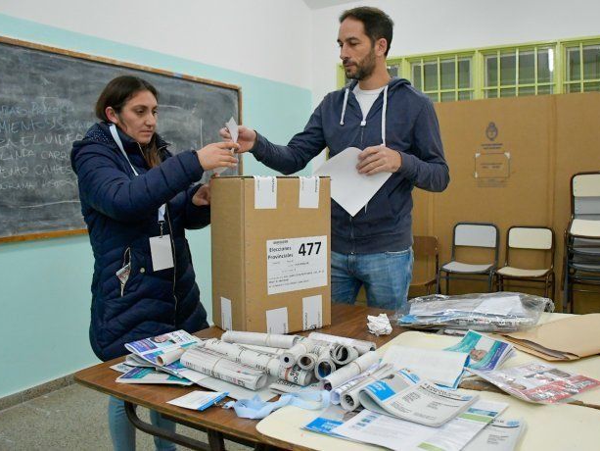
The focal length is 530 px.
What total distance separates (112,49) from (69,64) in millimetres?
337

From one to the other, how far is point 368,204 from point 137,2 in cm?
245

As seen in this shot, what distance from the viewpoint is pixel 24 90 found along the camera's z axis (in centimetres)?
275

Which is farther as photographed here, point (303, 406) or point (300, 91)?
point (300, 91)

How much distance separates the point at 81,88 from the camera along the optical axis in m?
3.02

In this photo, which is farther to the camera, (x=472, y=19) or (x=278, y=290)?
(x=472, y=19)

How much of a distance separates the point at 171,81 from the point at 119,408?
2.62 m

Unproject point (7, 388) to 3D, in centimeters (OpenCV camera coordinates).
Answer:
(-150, 84, 275)

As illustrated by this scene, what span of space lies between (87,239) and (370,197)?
6.88ft

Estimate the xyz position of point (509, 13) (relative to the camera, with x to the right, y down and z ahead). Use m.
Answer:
(1.82, -1.84, 4.59)

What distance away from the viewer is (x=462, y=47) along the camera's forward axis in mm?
4772

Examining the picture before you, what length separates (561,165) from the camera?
4.32 metres

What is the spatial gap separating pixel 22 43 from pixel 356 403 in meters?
2.65

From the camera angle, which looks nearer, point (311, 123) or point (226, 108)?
point (311, 123)

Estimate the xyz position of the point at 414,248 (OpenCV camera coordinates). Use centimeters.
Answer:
(102, 21, 472)

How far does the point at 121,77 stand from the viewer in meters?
1.58

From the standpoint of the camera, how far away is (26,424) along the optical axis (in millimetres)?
2586

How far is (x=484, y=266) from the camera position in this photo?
4384mm

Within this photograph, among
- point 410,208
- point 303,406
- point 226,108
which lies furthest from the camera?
point 226,108

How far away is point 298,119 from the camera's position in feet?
17.0

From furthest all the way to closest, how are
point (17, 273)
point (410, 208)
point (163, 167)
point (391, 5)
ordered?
point (391, 5)
point (17, 273)
point (410, 208)
point (163, 167)

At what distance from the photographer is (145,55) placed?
3.44m

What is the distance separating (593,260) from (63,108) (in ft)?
12.7
